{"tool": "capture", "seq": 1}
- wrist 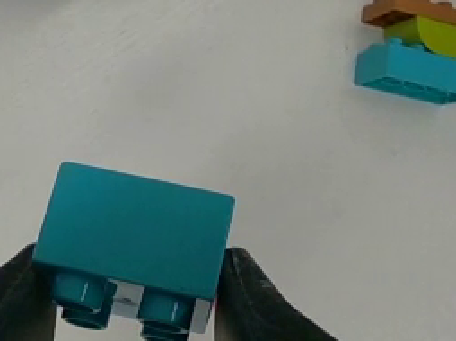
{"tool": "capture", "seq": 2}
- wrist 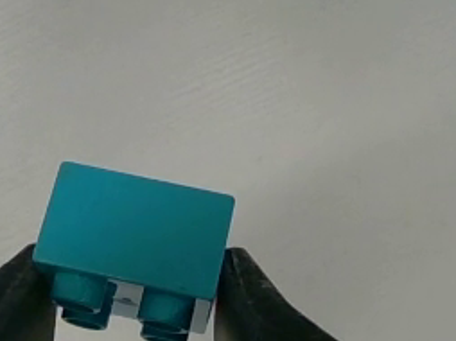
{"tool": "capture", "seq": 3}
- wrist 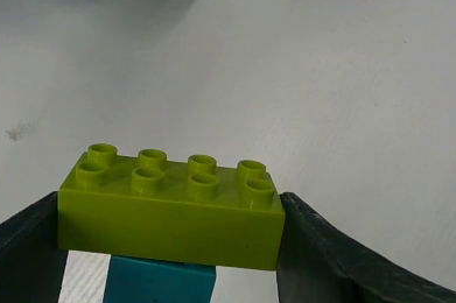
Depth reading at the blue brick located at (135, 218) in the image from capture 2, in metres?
0.120
